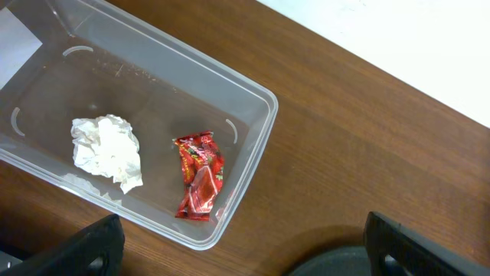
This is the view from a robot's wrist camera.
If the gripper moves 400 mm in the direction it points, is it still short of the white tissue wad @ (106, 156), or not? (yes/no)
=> no
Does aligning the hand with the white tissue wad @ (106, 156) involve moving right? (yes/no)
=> no
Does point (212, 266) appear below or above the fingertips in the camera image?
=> below
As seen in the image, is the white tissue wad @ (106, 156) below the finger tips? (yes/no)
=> no
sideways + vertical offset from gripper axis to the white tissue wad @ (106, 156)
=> left by 168 mm, then down by 78 mm
